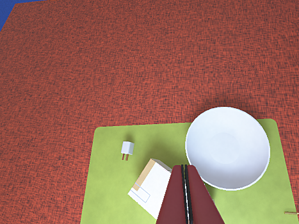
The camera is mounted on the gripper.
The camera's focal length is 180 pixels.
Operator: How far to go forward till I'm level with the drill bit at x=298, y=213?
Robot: 150 millimetres or so.
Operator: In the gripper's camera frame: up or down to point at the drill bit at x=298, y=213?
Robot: Head down to aim at the drill bit at x=298, y=213.
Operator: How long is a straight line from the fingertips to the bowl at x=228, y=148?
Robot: I estimate 383 millimetres.
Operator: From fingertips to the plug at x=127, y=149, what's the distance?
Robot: Approximately 397 millimetres.
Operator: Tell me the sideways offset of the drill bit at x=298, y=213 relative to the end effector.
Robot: About 269 millimetres right.
